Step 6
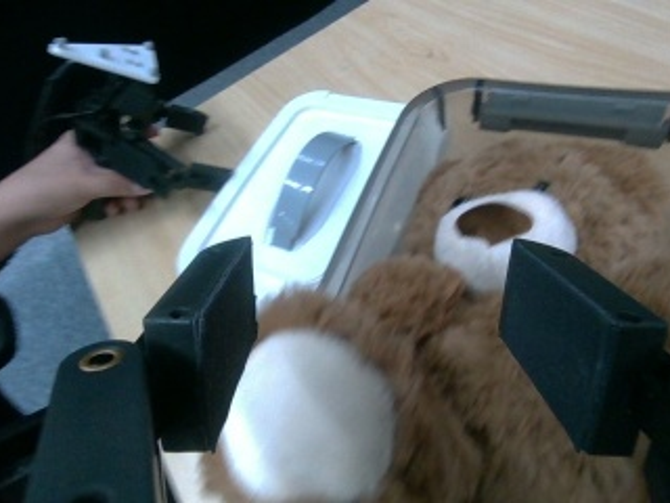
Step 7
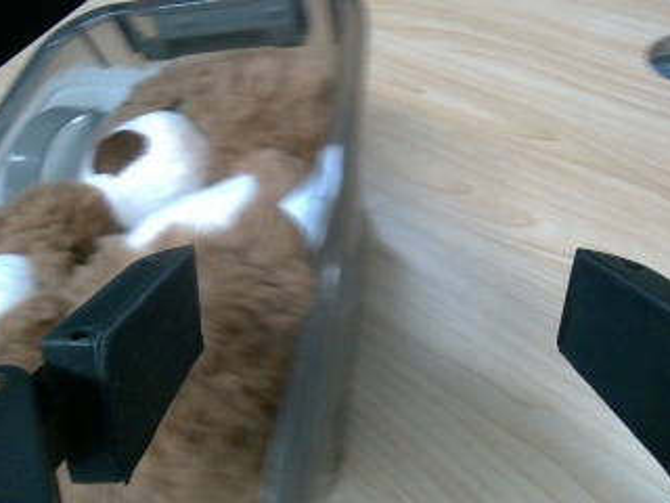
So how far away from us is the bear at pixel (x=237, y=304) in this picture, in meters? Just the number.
0.141
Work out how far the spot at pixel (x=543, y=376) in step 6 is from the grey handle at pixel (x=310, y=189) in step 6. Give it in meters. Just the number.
0.277
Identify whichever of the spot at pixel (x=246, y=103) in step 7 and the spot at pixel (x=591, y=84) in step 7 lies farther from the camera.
spot at pixel (x=591, y=84) in step 7
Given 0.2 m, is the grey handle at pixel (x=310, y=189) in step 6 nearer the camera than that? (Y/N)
N
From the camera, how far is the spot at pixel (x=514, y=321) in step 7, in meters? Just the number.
0.239
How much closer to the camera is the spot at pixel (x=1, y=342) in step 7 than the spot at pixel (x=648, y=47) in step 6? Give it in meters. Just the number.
0.279
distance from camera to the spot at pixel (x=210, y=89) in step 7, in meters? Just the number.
0.205
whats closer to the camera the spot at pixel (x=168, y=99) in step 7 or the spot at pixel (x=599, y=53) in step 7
spot at pixel (x=168, y=99) in step 7
